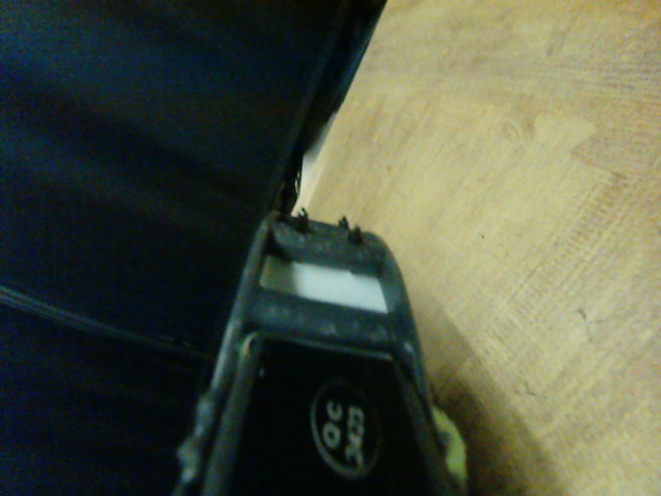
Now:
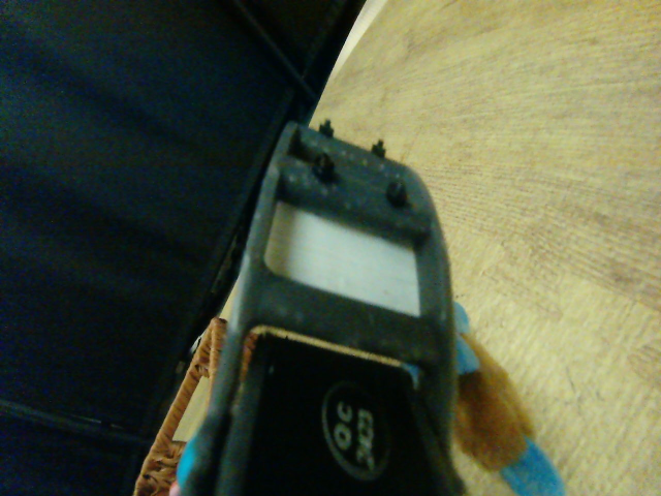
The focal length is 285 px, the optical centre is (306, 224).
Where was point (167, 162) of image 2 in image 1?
[218, 84]
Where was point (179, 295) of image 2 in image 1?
[237, 227]
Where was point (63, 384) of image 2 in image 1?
[137, 307]
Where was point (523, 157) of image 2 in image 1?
out of view
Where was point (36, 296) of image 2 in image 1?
[104, 225]
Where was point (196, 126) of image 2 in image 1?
[247, 40]
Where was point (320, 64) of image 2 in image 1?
out of view
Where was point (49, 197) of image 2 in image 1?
[103, 125]
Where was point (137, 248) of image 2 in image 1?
[194, 179]
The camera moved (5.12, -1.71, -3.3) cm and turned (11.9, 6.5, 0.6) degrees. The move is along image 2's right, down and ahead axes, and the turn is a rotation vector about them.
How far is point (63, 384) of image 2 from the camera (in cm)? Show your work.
Match in image 1: (137, 307)
Lens distortion: small
Without the rotation = (137, 307) rotated by (-11.9, -6.5, -0.6) degrees = (72, 389)
Shift in x = 72 - 63 = 9 px, too small to triangulate
Estimated depth ≈ 48.8 cm
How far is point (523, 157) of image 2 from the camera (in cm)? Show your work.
Match in image 1: out of view, so can't triangulate
Estimated depth ≈ 15.7 cm
